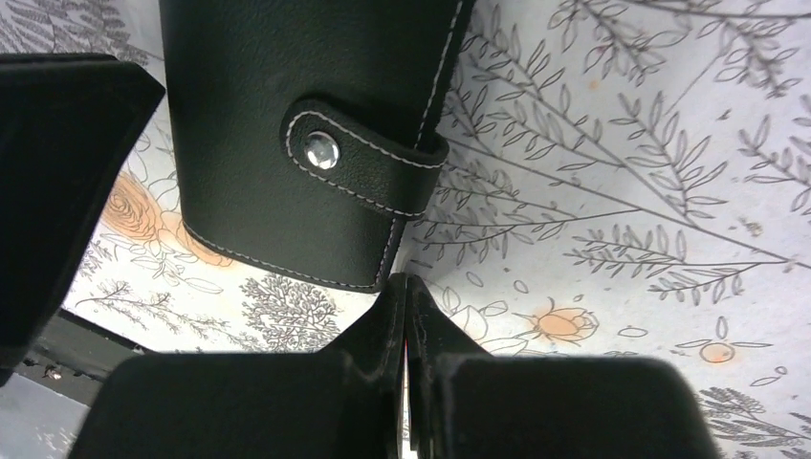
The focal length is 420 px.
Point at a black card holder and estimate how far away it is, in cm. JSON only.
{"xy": [299, 72], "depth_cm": 9.7}
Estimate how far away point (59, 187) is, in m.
0.102
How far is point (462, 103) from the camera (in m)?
0.109
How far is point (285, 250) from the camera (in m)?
0.130
